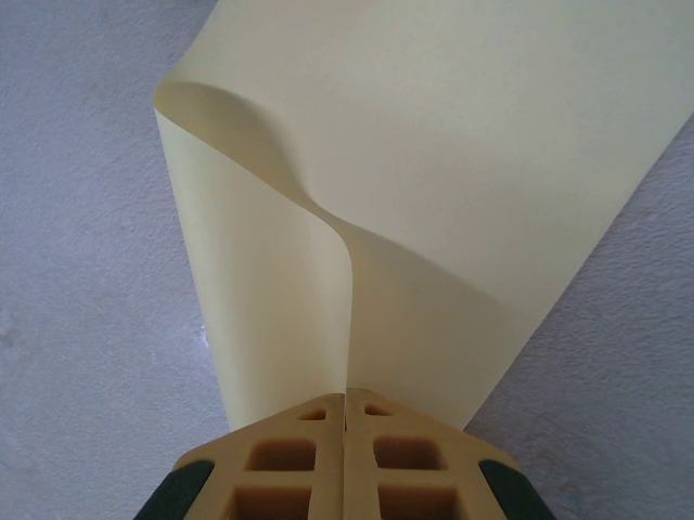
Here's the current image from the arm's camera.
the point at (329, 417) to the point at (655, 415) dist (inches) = 2.3
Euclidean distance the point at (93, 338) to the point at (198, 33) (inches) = 3.4
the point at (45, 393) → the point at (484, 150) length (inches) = 5.5
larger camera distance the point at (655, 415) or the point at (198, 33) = point at (198, 33)
